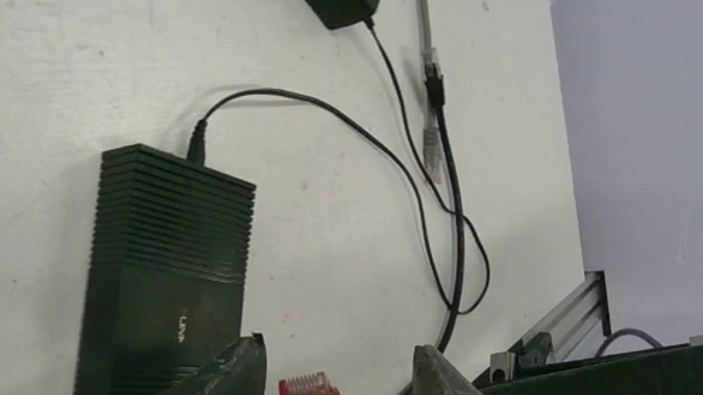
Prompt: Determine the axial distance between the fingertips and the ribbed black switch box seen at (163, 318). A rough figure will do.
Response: 7 cm

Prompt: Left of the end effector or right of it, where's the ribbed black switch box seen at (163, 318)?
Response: left

